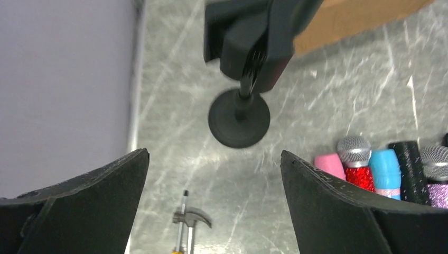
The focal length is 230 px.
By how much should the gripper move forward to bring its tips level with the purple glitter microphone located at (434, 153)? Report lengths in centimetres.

11.7 centimetres

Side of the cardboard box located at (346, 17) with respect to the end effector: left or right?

Right

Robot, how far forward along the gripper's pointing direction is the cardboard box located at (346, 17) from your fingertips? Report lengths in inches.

9.7 inches

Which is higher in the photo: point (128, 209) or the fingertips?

The fingertips

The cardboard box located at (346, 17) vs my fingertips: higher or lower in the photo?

Higher

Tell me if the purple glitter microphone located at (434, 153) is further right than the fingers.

Yes

